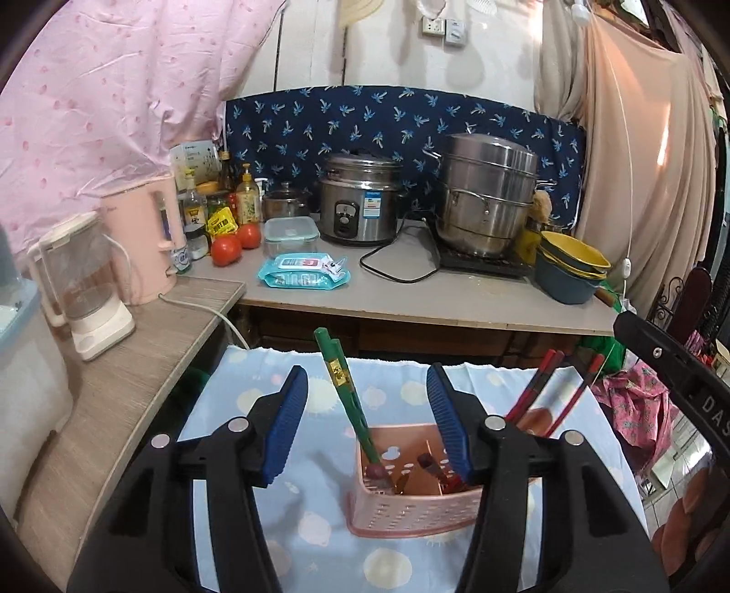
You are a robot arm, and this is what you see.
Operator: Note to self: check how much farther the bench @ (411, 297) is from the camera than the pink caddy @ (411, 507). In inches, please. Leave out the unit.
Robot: 17.3
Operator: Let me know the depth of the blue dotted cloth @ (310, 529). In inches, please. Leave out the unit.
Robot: 8.5
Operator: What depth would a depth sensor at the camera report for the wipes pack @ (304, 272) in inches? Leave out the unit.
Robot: 23.1
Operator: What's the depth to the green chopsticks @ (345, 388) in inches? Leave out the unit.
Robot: 6.8
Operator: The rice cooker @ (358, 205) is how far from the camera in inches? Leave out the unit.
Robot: 28.9
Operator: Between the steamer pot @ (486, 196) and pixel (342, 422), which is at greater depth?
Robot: steamer pot @ (486, 196)
